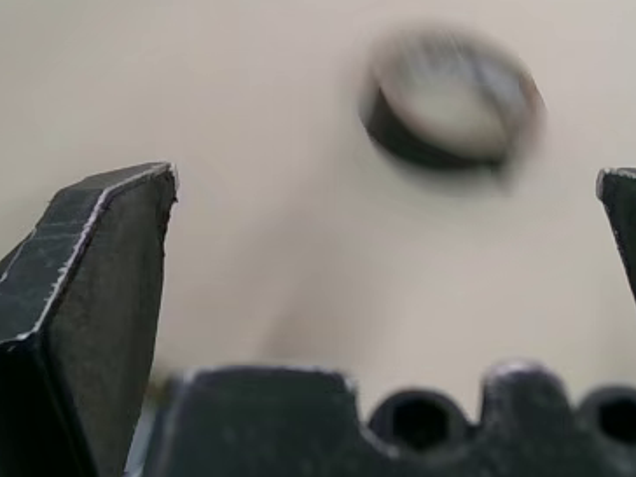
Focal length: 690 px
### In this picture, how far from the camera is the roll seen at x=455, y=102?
20.5 cm

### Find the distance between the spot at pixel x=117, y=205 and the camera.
7.8 cm

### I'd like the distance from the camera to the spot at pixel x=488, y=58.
21.2 cm

